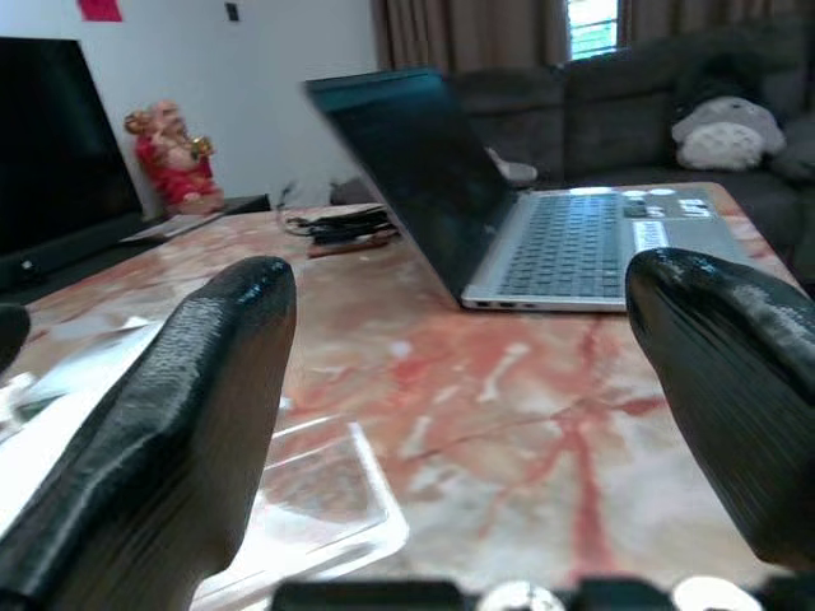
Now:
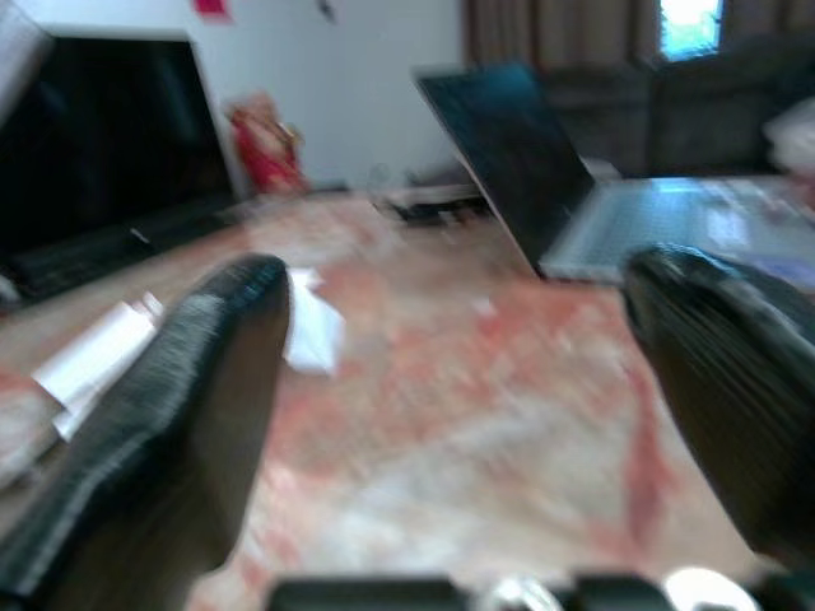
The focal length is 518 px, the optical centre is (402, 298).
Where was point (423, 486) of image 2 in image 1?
out of view
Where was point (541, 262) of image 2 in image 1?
[464, 291]
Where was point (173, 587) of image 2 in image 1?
on the gripper
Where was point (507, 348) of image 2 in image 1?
[427, 400]
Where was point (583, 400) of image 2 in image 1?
[514, 468]
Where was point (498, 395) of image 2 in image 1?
[417, 467]
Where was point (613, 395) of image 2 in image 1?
[547, 458]
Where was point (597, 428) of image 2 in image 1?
[532, 507]
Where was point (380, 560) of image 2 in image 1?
out of view
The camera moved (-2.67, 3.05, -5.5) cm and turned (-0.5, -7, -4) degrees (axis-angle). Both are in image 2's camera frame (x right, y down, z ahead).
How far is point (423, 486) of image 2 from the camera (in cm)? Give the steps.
Match in image 1: out of view, so can't triangulate
Estimated depth ≈ 27.9 cm
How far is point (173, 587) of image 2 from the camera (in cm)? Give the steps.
Match in image 1: it moves with the camera, so can't triangulate
Estimated depth ≈ 6.7 cm
